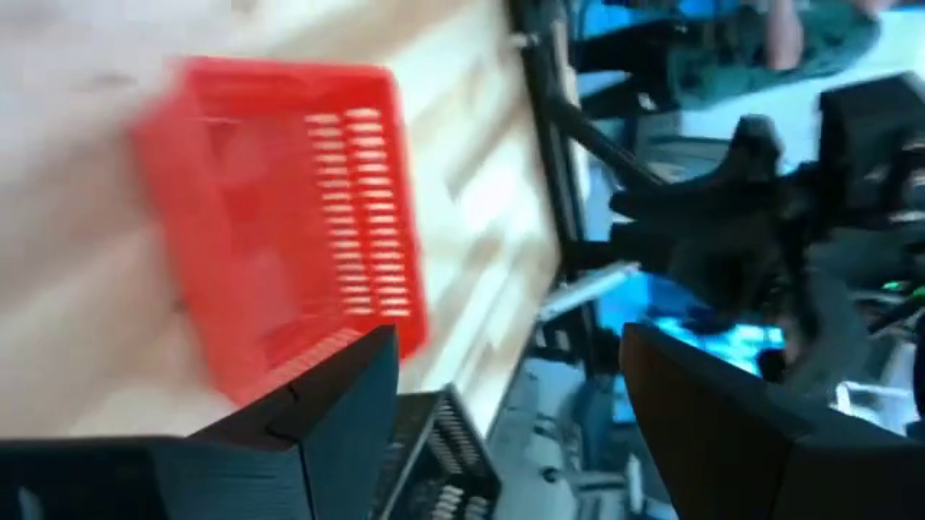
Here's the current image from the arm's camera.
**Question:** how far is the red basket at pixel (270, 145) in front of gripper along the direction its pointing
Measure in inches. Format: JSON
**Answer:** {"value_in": 6.0}

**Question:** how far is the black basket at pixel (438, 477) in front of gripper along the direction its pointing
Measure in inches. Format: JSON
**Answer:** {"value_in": 8.6}

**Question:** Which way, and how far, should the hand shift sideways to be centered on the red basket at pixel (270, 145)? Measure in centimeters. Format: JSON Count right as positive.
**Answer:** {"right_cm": -11.2}

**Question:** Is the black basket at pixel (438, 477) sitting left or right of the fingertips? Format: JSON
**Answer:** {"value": "left"}

